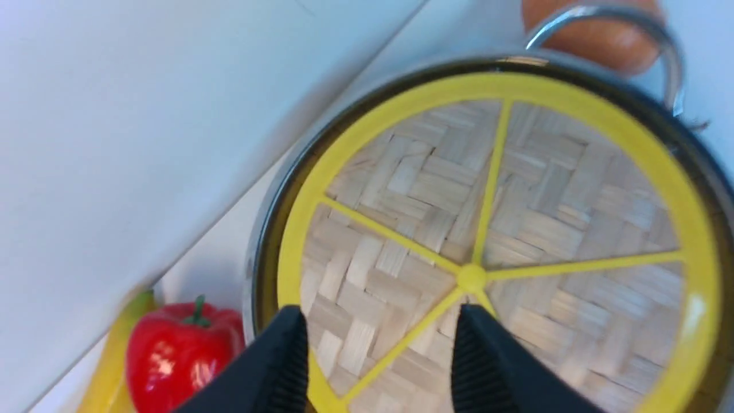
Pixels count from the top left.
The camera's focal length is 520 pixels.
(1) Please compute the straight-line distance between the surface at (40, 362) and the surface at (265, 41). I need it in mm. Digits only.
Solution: 256
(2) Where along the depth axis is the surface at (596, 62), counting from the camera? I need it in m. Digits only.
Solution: 0.315
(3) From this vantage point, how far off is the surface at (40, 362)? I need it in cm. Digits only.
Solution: 33.9
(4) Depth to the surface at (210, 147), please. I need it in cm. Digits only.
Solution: 31.3
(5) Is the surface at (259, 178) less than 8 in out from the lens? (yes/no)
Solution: no
